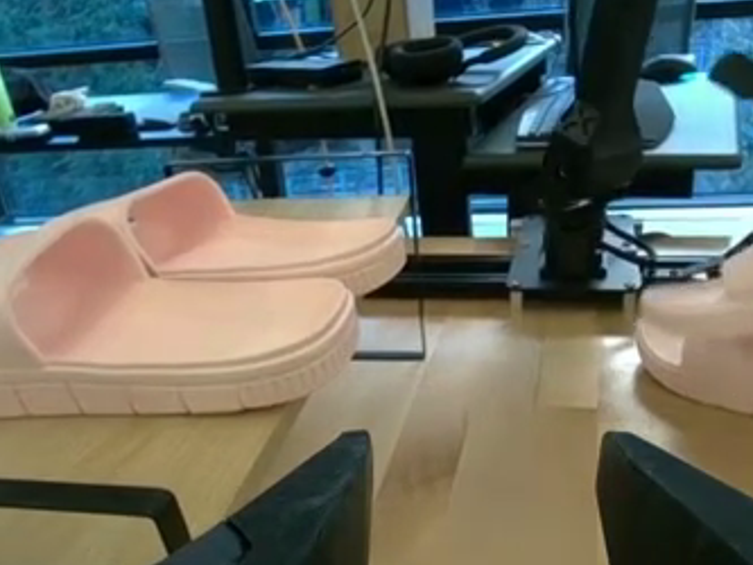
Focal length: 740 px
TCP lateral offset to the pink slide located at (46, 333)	Left by 0.174 metres
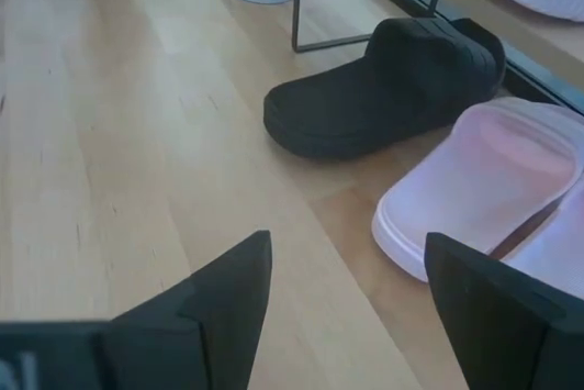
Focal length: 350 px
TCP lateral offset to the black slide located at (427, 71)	Right by 0.093 metres
